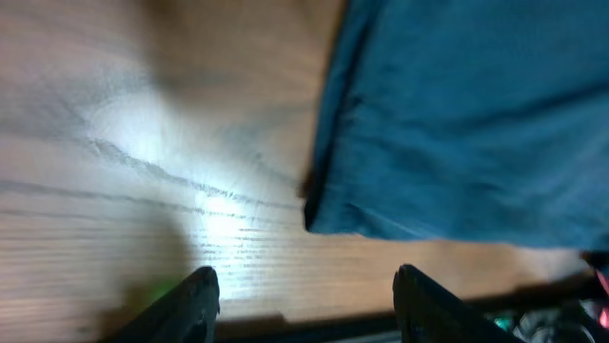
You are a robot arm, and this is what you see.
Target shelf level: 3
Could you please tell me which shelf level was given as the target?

The target shelf level is 3.

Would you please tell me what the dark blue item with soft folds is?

It is a piece of fabric, possibly a folded garment.

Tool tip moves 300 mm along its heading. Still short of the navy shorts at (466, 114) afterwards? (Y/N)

N

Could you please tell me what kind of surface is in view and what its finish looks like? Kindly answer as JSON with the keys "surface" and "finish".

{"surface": "wood-grain tabletop", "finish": "shiny"}

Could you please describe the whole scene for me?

A dark blue piece of cloth lies on a shiny wood-grain surface, towards the upper right of the view. Two black gripper fingers reach in from the bottom edge. Some blurry, colourful things can be seen in the lower right corner.

